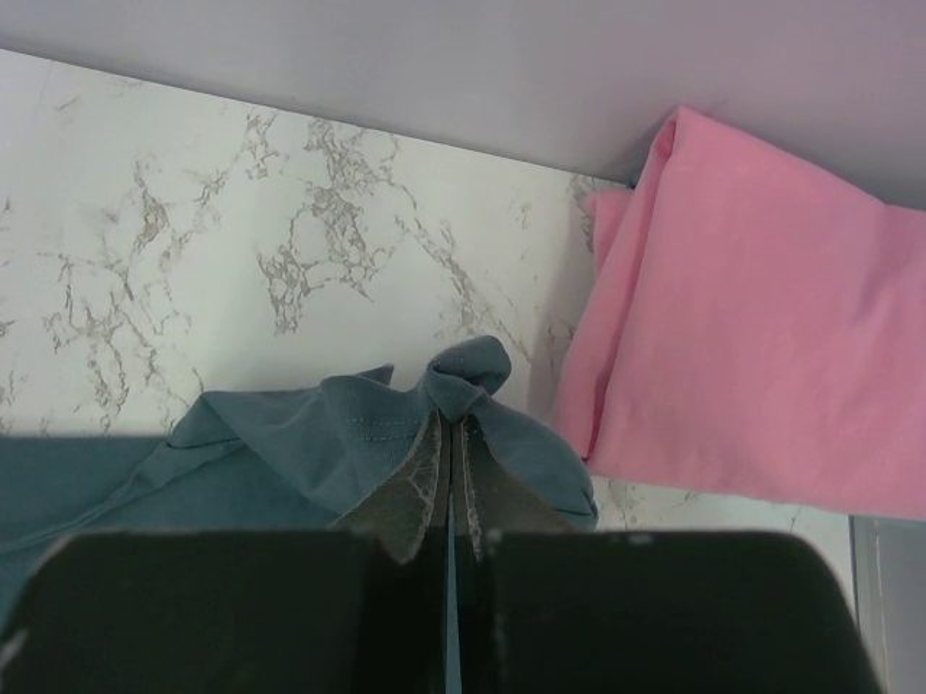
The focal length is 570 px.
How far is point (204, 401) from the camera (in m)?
0.29
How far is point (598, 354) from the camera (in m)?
0.29
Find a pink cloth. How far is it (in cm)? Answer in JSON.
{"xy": [747, 357], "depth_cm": 27.1}
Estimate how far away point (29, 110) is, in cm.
30.9
